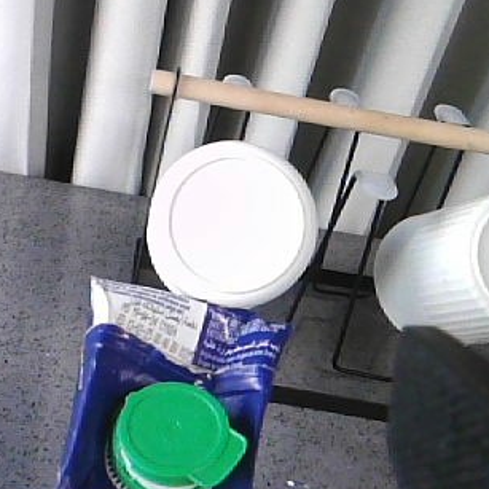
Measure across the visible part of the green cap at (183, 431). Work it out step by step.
Actual span ≈ 3.4 cm
Opposite edges: (120, 478), (220, 405)
Span in the image = √((220 − 120)² + (478 − 405)²) = 124 px
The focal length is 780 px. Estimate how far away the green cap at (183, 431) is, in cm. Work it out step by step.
Distance = focal length × actual span ÷ span in the image = 780 × 3.4 ÷ 124 = 21.4 cm
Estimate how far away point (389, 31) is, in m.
0.539
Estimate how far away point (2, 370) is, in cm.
47.3
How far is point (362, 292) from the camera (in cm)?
58.3
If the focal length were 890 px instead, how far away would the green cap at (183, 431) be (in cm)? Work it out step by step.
Distance = focal length × actual span ÷ span in the image = 890 × 3.4 ÷ 124 = 24.4 cm
